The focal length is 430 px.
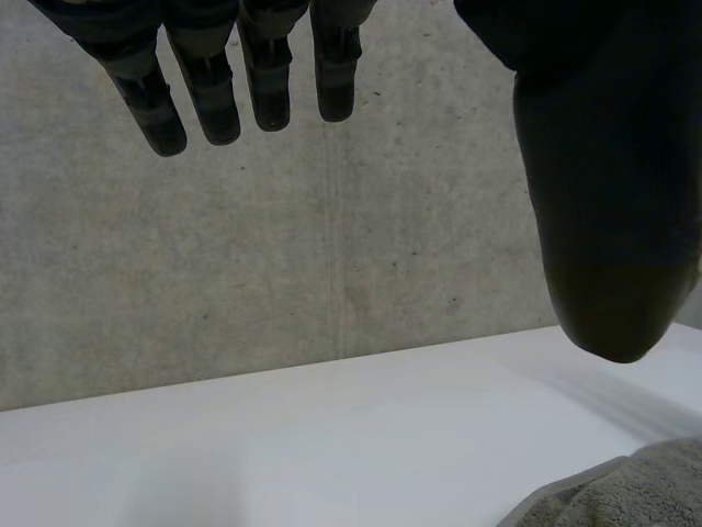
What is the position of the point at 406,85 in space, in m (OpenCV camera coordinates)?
(0.086, -0.289, 0.681)

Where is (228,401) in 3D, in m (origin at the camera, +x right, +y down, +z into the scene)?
(-0.171, 0.186, 0.595)

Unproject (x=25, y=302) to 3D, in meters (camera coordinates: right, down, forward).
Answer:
(-0.445, 0.048, 0.583)

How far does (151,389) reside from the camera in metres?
0.644

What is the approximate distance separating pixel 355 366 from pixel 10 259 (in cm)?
50.8

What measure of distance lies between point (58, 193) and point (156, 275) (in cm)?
16.3

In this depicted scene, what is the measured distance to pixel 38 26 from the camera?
53.4cm

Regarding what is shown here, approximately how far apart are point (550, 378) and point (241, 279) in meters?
0.484

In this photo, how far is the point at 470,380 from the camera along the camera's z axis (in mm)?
630

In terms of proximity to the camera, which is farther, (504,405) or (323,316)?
(323,316)

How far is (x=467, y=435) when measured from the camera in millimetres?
493

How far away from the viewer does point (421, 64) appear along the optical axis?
682 mm

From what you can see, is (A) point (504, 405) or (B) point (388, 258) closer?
(A) point (504, 405)

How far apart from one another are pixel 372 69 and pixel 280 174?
21.6 cm

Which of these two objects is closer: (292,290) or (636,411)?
(636,411)

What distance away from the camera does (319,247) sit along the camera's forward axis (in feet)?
2.251

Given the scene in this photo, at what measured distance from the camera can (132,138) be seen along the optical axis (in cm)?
58.5

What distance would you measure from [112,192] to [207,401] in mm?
317

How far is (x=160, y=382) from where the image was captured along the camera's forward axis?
25.60 inches

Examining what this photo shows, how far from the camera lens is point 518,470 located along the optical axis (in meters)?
0.431

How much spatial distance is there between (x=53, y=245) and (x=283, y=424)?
15.54 inches
